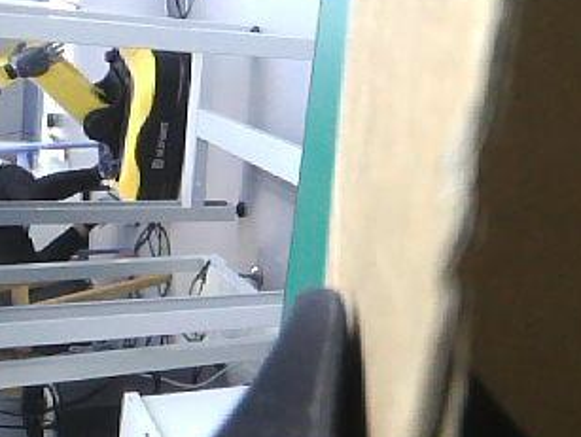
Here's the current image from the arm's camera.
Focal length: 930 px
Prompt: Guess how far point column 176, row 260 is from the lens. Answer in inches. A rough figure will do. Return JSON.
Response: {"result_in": 138}

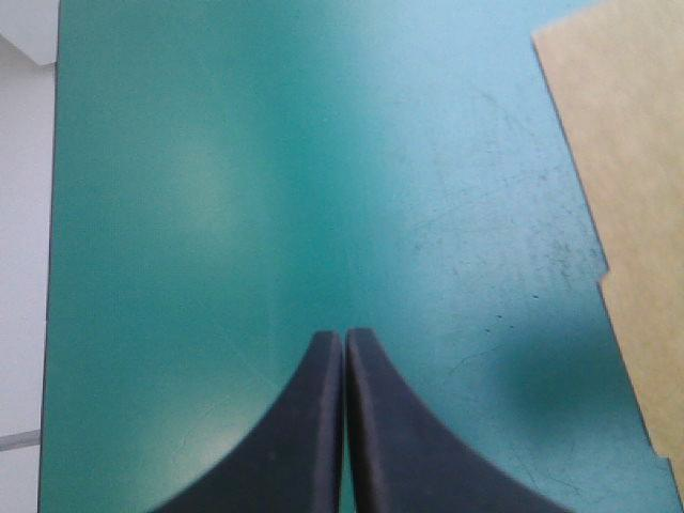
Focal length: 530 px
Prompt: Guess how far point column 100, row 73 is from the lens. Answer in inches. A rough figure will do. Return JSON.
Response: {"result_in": 21}

